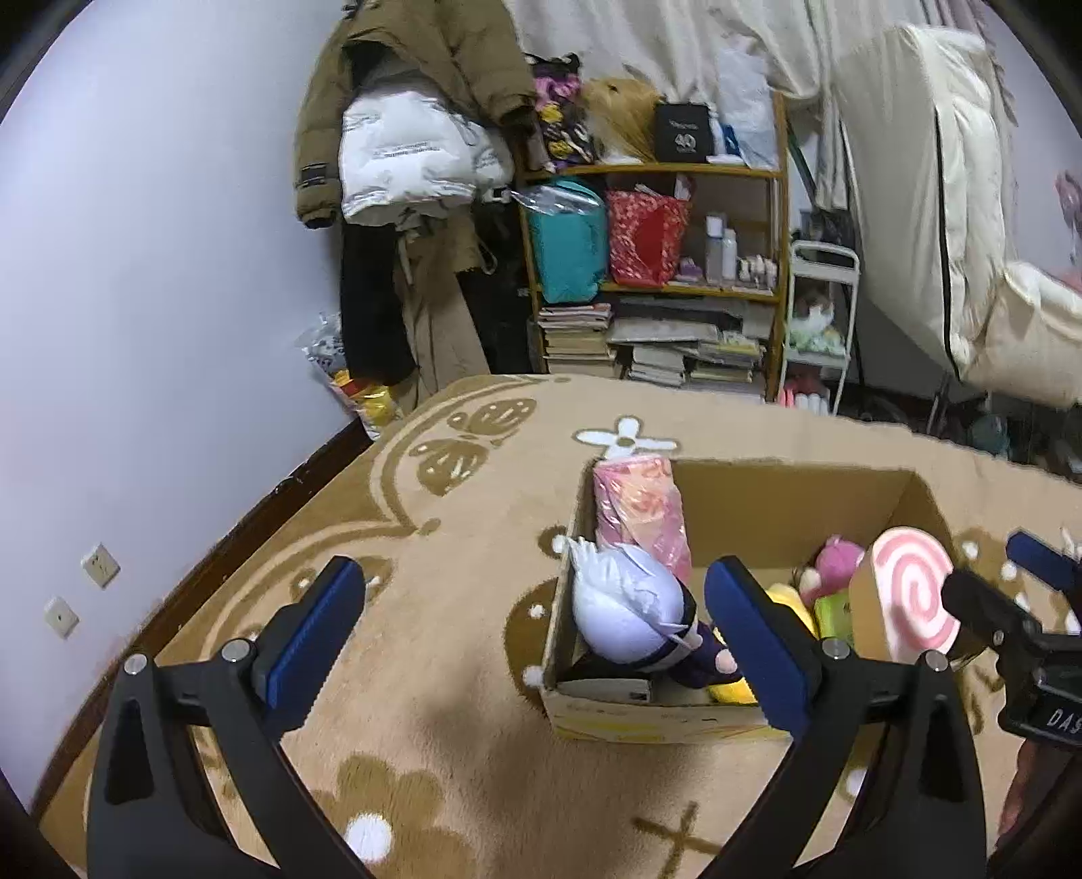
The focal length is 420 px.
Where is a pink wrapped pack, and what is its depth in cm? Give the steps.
Pixel: (639, 513)
Edge pixels: (597, 526), (683, 516)
Span in the image = √((683 - 597)² + (526 - 516)²) = 87 px
Real span ≈ 4.9 cm
Distance from the camera = focal length × real span / span in the image = 420 × 4.9 / 87 = 23.7 cm
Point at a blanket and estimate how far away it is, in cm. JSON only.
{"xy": [439, 541], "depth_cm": 35.8}
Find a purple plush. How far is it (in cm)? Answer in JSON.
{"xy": [835, 561], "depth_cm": 22.8}
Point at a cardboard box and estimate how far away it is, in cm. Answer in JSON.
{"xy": [743, 487], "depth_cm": 23.7}
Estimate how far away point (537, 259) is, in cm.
102.9
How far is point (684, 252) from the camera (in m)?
1.05
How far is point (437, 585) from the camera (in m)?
0.32
